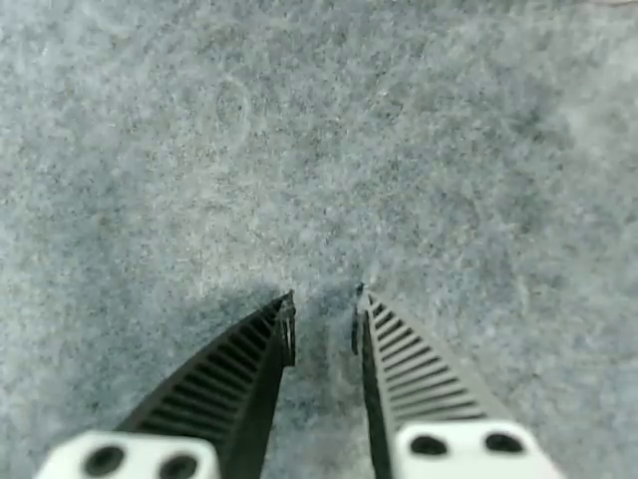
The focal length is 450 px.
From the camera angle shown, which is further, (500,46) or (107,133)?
(107,133)

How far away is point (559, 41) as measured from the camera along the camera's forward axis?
11.0 centimetres

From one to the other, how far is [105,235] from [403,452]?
113mm

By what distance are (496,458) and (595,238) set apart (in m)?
0.07

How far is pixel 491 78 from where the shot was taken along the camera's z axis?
0.11m

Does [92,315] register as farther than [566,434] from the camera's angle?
Yes

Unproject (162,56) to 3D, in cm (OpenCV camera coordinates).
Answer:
(-4.7, -5.6, 13.8)

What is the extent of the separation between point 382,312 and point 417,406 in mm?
31

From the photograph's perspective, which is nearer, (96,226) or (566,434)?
(566,434)

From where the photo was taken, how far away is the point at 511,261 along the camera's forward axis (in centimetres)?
11.2

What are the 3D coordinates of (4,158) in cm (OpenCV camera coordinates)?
(-10.6, -2.7, 15.2)

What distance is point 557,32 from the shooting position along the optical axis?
0.11 meters

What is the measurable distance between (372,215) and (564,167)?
48mm

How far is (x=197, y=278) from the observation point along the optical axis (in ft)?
0.44

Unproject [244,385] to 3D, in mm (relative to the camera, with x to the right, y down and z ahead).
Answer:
(-15, 30, 93)

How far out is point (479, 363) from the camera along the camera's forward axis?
11.4 centimetres

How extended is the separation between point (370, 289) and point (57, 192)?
10.5cm

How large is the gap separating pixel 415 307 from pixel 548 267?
34 mm

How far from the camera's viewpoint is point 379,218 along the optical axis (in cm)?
12.1

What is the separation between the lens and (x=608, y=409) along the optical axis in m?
0.11

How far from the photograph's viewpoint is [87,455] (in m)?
0.07
